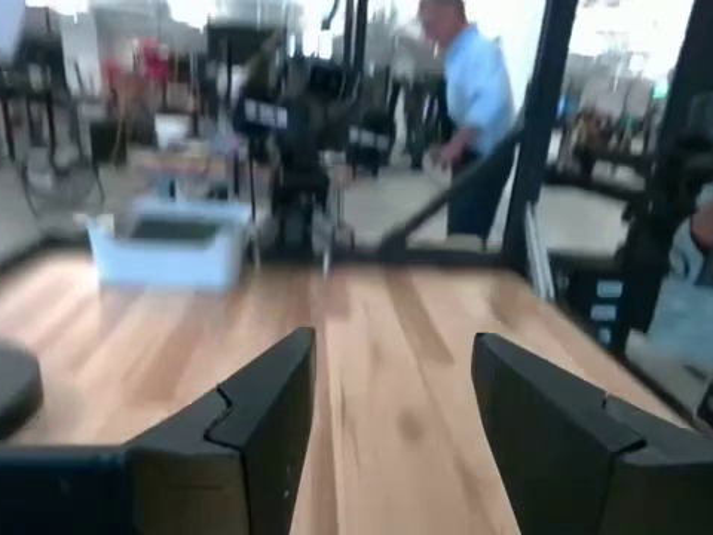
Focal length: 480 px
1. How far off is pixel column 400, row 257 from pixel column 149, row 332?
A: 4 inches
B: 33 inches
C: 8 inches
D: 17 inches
D
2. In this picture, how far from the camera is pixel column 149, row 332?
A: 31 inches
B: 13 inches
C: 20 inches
C
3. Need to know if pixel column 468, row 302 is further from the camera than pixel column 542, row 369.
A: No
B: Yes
B
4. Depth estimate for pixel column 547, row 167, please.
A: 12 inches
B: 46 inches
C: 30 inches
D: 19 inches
C
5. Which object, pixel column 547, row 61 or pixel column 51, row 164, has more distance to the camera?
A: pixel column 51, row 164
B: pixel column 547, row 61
A
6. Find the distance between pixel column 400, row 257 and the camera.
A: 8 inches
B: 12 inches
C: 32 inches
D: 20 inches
C
